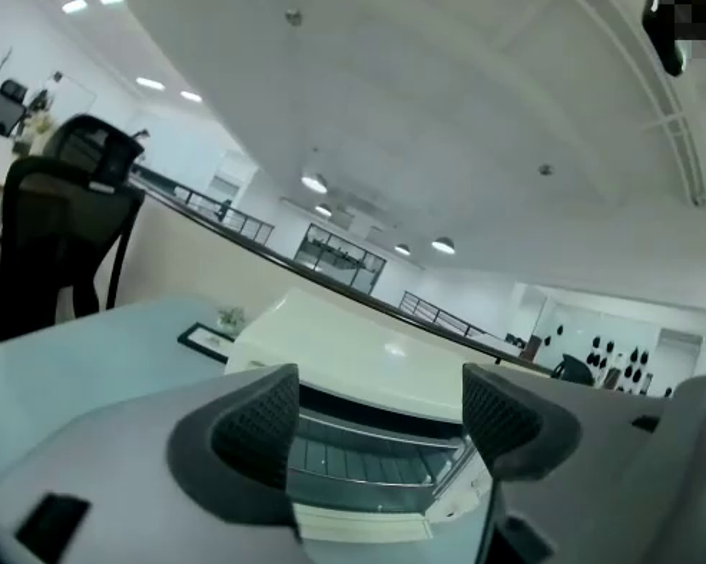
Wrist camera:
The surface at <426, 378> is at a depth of 0.26 metres.
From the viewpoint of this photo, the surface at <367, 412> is 0.25 metres away.
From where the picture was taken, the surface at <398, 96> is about 2.26 metres away.
